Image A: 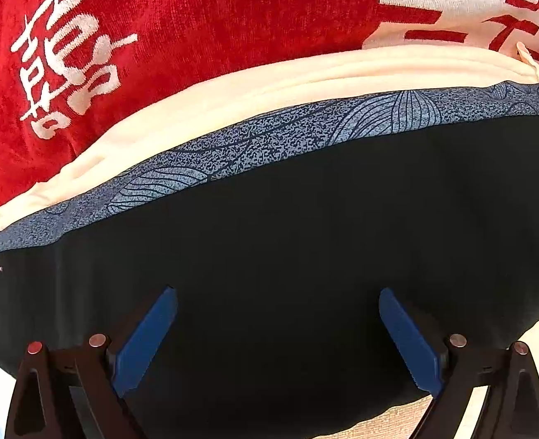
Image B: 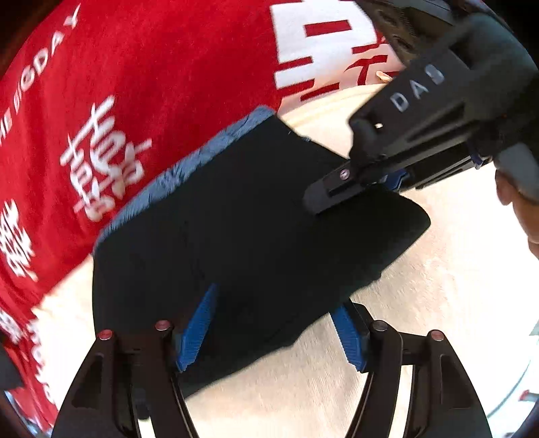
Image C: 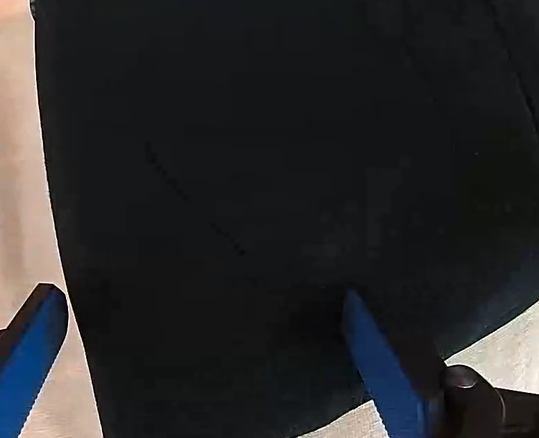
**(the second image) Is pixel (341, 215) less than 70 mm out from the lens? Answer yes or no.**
No

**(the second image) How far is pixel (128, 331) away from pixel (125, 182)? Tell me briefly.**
About 190 mm apart.

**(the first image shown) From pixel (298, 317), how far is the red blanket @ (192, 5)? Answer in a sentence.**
I'd say 201 mm.

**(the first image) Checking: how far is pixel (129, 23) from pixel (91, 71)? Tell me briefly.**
57 mm

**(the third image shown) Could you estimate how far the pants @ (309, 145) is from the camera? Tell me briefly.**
Roughly 117 mm from the viewpoint.

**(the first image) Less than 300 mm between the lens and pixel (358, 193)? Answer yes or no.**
Yes

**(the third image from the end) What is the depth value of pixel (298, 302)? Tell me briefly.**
Depth: 121 mm.

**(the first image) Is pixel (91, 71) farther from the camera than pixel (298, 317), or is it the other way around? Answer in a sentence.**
My answer is pixel (91, 71).

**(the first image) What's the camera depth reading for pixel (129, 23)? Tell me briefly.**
Maybe 121 mm.

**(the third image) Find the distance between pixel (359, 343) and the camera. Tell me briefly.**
Close to 104 mm.

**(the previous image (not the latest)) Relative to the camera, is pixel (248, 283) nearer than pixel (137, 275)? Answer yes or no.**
Yes

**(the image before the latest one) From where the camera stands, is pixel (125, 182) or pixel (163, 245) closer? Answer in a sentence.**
Pixel (163, 245) is closer.

